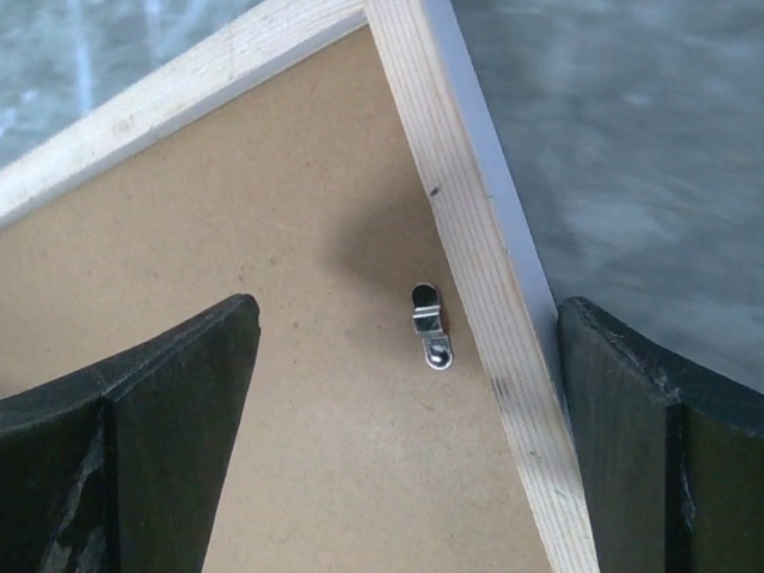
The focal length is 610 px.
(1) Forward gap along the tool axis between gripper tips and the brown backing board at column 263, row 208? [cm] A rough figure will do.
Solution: 4cm
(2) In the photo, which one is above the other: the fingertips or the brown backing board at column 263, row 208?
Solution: the brown backing board at column 263, row 208
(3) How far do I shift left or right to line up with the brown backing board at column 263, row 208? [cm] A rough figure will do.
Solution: 4cm left
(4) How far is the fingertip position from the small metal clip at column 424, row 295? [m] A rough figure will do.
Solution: 0.01m
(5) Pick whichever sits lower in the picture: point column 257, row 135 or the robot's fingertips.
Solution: the robot's fingertips
